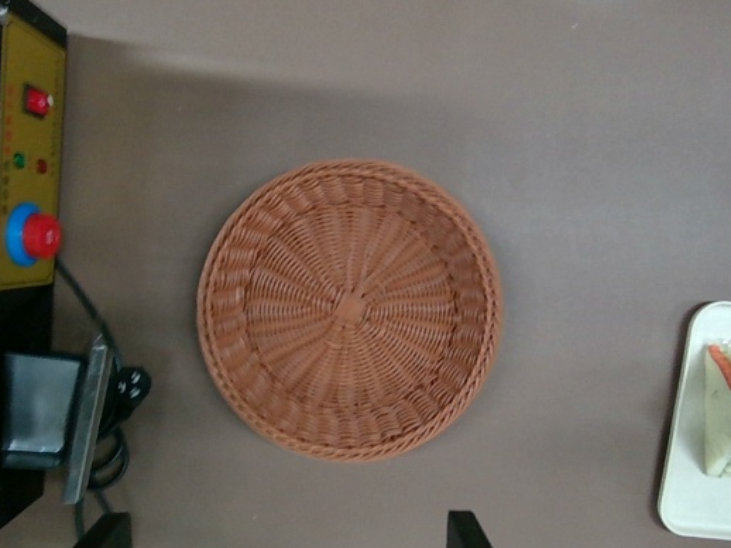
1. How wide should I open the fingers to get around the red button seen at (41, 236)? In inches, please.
1.2
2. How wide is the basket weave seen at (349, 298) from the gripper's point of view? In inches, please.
11.4
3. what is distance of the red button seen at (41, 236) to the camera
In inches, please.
18.7
